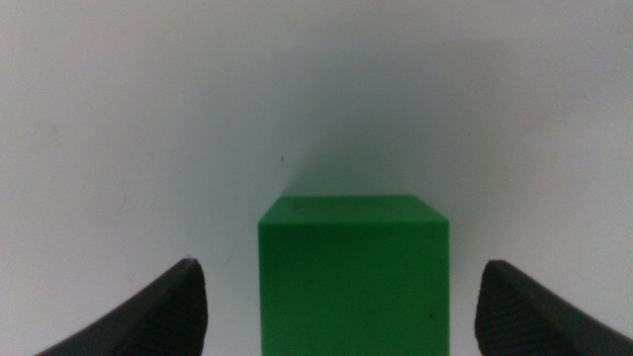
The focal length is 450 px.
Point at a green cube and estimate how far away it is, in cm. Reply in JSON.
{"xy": [354, 248], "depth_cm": 11.7}
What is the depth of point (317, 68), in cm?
16.2
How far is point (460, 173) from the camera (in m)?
0.162
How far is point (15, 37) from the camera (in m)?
0.164
